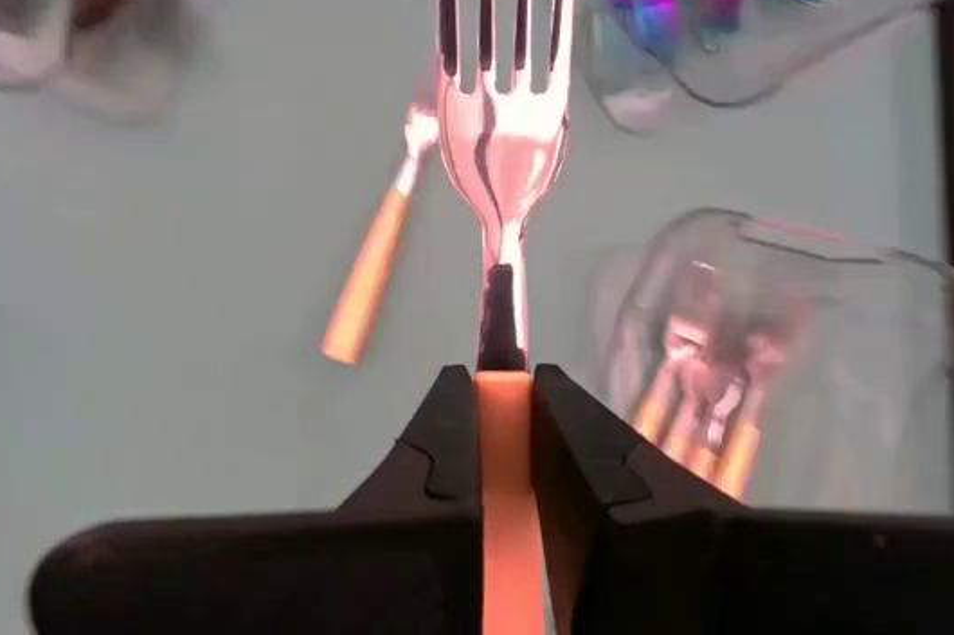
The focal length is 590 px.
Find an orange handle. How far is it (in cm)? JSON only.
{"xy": [342, 346], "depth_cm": 35.9}
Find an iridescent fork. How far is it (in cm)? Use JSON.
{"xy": [503, 143], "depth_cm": 10.4}
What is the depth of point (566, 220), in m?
0.371
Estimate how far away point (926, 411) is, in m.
0.379
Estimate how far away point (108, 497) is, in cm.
36.6
